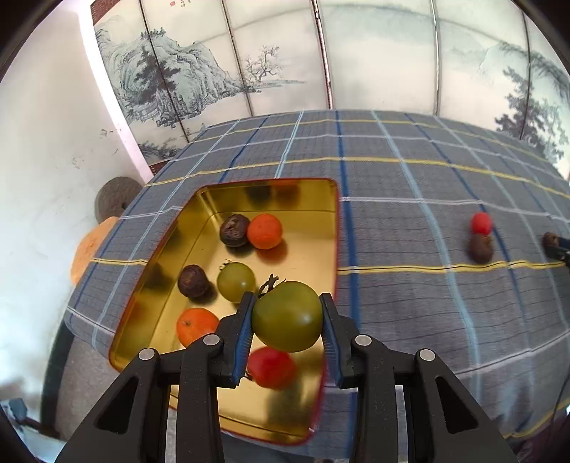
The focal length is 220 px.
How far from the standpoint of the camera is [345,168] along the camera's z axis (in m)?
0.322

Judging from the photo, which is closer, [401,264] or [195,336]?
[195,336]

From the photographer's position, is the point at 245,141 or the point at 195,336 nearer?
the point at 195,336

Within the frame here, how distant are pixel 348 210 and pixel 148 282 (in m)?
0.239

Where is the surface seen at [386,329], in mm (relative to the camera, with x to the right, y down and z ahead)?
(84, 74, 158)

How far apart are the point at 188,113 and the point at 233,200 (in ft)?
4.061

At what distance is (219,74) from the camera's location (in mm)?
905

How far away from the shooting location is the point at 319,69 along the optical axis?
708 millimetres

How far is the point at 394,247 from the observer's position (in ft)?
0.689

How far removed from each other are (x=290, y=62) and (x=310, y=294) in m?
1.034

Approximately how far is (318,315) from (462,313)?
0.158 metres

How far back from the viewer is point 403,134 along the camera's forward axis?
39.3 centimetres

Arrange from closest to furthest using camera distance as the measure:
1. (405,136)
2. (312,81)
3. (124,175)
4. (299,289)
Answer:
1. (299,289)
2. (405,136)
3. (312,81)
4. (124,175)

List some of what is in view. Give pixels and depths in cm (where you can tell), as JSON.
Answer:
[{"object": "gold tin", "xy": [303, 214], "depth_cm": 26.5}, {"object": "green tomato", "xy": [287, 321], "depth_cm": 9.2}, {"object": "painted screen", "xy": [374, 57]}]

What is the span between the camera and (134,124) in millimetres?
1158

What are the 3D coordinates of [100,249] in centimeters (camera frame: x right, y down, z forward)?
(-35.5, 1.6, 31.0)

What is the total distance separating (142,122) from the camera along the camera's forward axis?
1145 millimetres

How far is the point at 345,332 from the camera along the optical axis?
7.8cm
